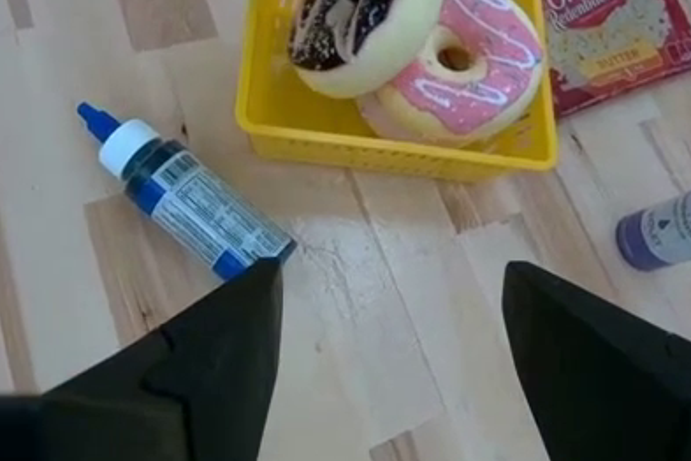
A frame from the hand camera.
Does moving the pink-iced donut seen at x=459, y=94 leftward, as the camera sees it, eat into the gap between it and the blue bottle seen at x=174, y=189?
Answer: Yes
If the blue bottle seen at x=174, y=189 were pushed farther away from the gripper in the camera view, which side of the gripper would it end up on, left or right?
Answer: Left
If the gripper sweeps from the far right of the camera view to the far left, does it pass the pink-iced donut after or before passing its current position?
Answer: Before
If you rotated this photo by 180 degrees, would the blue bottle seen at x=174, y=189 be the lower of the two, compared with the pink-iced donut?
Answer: No
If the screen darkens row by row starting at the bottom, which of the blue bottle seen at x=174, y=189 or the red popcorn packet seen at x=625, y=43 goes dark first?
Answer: The blue bottle
